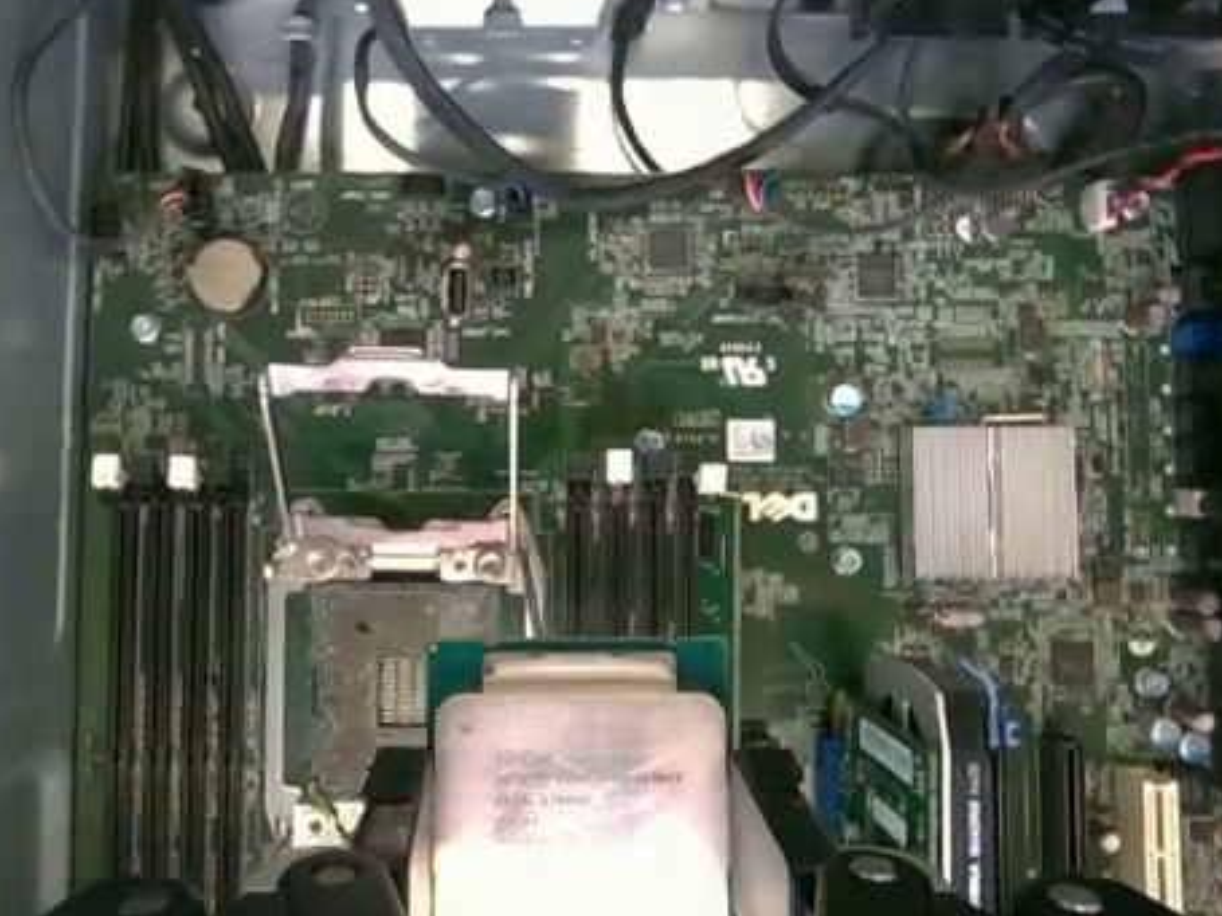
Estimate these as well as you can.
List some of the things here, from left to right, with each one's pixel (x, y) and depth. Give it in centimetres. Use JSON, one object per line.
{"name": "black RAM slot", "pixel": [124, 511], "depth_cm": 29.0}
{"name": "black RAM slot", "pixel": [194, 799], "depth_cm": 28.8}
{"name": "black RAM slot", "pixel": [232, 576], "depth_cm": 29.0}
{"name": "black RAM slot", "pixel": [576, 578], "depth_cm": 28.8}
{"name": "black RAM slot", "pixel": [653, 533], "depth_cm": 28.8}
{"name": "black RAM slot", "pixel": [686, 511], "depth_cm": 28.7}
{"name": "silver heatsink", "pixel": [986, 503], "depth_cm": 28.3}
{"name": "black RAM slot", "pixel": [1062, 758], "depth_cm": 27.6}

